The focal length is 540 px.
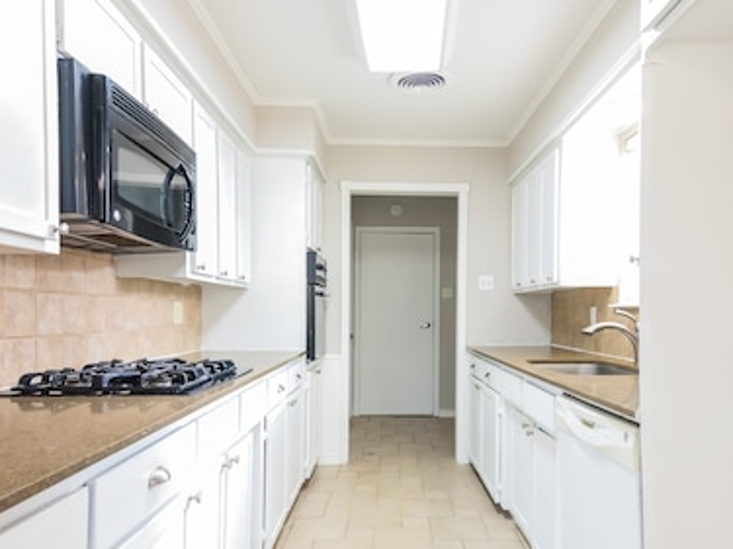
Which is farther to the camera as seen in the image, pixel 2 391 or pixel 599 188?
pixel 599 188

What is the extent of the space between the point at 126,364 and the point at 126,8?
1.21 metres

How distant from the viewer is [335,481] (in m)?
3.51

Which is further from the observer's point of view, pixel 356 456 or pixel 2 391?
pixel 356 456

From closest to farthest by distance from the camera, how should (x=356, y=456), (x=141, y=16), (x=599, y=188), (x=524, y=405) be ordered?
(x=141, y=16) < (x=524, y=405) < (x=599, y=188) < (x=356, y=456)

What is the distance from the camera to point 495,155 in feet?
13.9

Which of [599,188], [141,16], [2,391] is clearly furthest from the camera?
[599,188]

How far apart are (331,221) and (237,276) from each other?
1.26 m

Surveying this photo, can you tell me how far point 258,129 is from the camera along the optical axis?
11.9 ft

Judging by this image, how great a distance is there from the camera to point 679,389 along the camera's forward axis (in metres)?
1.23

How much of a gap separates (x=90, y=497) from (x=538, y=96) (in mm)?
3257

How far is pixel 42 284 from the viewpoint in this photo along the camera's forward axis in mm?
1808

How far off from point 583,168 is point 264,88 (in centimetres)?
196

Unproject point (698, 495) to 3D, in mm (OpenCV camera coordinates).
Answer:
(807, 535, 1202)

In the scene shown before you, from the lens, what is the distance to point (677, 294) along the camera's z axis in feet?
4.12

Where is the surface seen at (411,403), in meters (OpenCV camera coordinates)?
(0.51, 1.44, 5.77)

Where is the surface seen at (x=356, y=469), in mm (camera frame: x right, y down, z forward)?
(-60, 1427, 3783)

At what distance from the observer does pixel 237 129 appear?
3149 mm

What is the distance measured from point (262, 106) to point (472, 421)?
2.60m

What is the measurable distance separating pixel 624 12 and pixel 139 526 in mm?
2451

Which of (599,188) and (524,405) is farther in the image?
(599,188)

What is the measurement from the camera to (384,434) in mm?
4875

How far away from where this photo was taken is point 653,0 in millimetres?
1308
